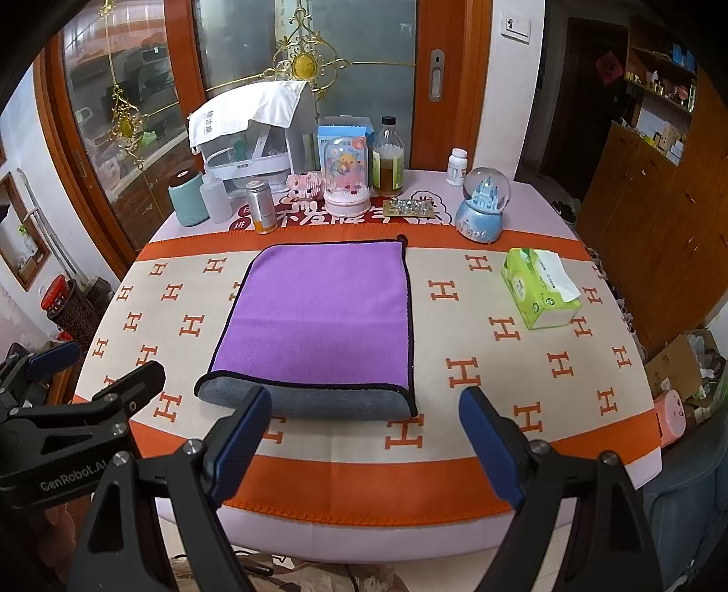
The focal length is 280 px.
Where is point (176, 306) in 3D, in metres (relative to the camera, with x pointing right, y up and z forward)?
(-0.359, 0.014, 0.444)

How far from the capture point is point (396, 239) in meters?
0.537

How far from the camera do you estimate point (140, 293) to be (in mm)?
469

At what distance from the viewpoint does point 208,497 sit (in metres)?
0.061

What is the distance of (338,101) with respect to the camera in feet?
2.021

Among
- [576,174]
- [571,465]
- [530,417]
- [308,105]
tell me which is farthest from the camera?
[576,174]

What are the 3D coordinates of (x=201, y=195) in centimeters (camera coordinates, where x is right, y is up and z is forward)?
(-38.9, 28.1, 53.7)

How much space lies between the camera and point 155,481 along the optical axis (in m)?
0.060

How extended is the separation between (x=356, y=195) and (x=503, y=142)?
51.7 cm

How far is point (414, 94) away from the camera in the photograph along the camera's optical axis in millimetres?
584

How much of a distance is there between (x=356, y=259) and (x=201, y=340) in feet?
0.995

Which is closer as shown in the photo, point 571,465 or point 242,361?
point 571,465

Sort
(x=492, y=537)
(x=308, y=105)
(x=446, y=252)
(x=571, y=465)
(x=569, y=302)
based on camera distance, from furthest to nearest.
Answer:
1. (x=308, y=105)
2. (x=446, y=252)
3. (x=569, y=302)
4. (x=492, y=537)
5. (x=571, y=465)

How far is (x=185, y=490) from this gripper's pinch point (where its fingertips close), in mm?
91

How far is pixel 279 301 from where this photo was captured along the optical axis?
17.27 inches

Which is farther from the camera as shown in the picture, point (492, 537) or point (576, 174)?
point (576, 174)

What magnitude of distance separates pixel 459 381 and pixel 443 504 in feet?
0.548

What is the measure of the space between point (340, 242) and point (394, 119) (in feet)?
1.007

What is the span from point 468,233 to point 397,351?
0.299m

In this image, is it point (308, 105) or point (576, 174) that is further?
point (576, 174)

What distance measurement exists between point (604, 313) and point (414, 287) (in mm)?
416

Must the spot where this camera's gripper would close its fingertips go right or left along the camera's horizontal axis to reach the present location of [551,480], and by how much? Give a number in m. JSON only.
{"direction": "right", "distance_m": 0.057}

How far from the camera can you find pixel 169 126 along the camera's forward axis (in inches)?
50.36

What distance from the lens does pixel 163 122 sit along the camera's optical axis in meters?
1.223

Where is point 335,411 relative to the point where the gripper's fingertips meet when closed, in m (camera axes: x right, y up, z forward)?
(-0.037, -0.081, 0.189)

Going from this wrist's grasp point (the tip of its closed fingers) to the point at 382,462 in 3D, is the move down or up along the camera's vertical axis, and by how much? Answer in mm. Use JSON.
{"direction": "down", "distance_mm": 140}

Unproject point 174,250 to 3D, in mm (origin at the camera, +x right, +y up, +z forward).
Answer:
(-464, 152, 549)
